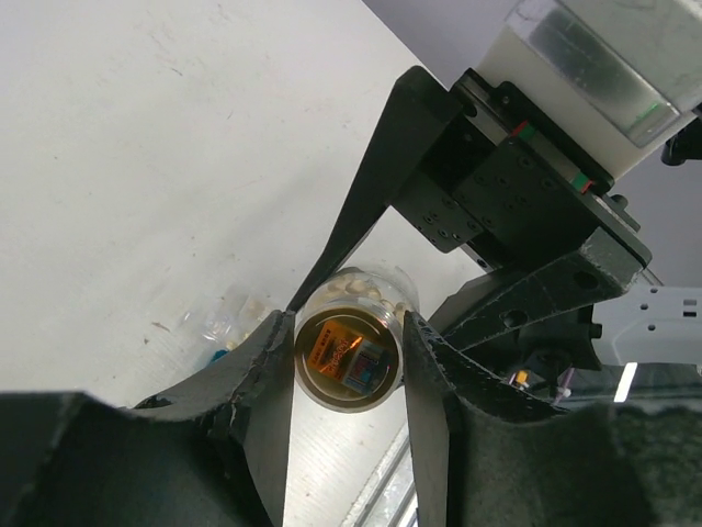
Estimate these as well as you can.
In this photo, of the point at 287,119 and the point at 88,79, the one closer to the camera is the point at 88,79.
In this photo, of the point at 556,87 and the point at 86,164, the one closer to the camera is the point at 556,87.
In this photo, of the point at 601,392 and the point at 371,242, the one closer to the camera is the point at 371,242.
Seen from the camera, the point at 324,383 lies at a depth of 0.151 m.
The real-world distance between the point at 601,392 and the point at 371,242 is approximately 0.365 m.
